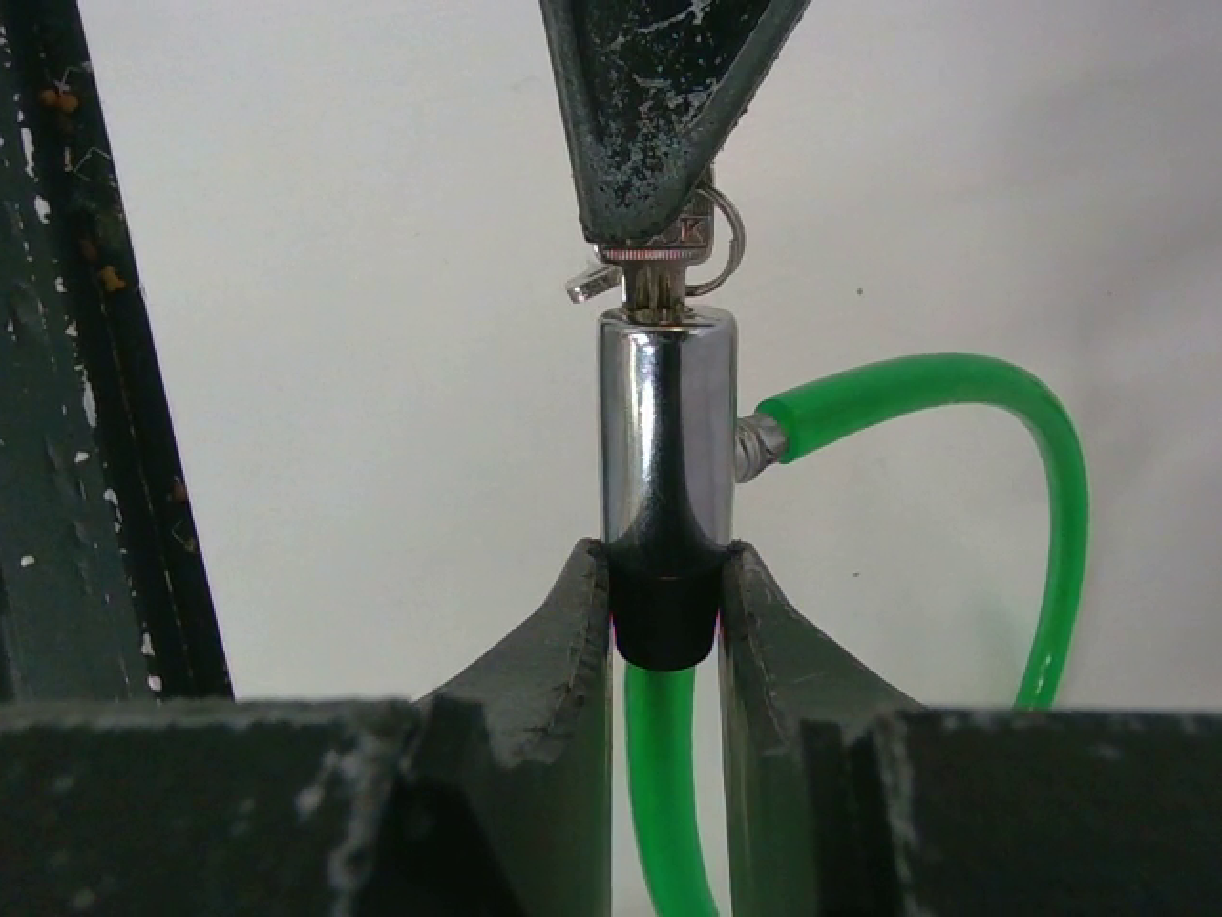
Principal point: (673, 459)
so where's the chrome cylinder relative to the camera? x, y, z please, in inches, axes x right, y down, z forward.
Answer: (-0.1, -0.6, 4.7)
